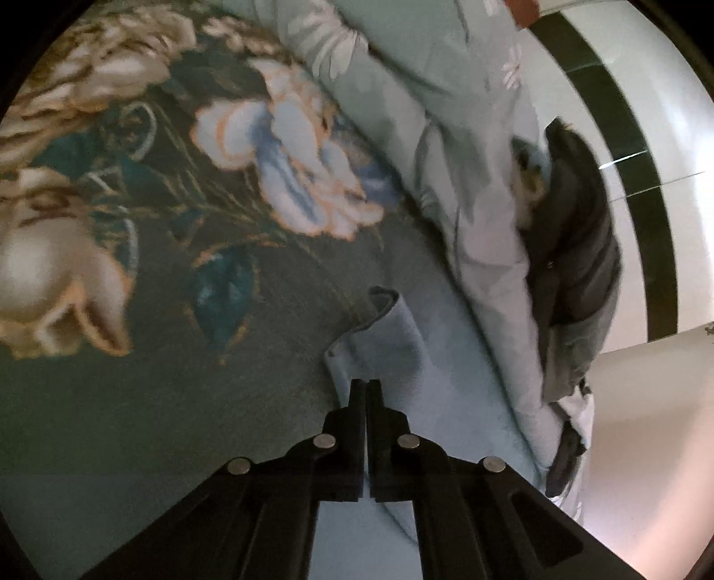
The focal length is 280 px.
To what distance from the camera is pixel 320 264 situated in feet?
0.54

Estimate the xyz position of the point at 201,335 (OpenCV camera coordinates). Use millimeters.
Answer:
(-71, 10, 110)

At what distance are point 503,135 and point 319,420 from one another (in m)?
0.29

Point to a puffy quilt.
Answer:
(402, 76)

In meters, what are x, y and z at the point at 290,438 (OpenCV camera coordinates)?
(-0.035, 0.062, 0.126)

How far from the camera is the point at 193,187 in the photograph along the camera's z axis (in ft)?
0.38

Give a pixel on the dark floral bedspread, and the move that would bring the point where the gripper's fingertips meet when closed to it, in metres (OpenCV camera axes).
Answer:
(147, 188), offset (-0.107, -0.099, -0.032)

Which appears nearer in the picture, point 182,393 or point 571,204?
point 182,393

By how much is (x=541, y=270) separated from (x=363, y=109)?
24.4cm

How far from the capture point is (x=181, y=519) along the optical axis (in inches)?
1.62

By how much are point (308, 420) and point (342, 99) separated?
260 mm

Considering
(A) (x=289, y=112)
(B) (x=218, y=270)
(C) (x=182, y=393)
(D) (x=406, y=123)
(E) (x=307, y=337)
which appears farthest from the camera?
(D) (x=406, y=123)

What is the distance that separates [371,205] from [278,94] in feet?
0.42

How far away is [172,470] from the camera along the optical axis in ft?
0.27

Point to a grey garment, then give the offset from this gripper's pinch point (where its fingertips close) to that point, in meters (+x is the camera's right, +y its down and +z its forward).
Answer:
(576, 250), offset (0.223, -0.100, 0.085)

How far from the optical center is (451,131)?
0.649 feet

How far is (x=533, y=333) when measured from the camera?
0.27 meters

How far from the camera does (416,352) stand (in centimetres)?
14.7

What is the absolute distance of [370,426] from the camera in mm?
91

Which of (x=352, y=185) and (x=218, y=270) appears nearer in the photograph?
(x=218, y=270)
